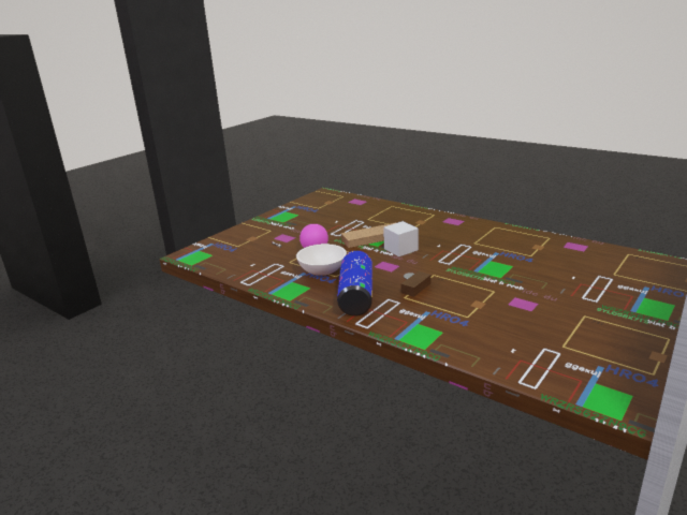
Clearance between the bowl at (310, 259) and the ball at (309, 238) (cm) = 1.9
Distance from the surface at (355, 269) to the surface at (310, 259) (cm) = 16.2
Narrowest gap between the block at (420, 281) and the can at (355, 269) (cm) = 4.7
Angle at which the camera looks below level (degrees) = 25
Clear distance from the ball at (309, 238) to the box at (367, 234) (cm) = 3.7
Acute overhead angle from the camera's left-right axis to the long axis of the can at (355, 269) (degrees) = 87
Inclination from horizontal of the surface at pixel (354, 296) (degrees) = 90
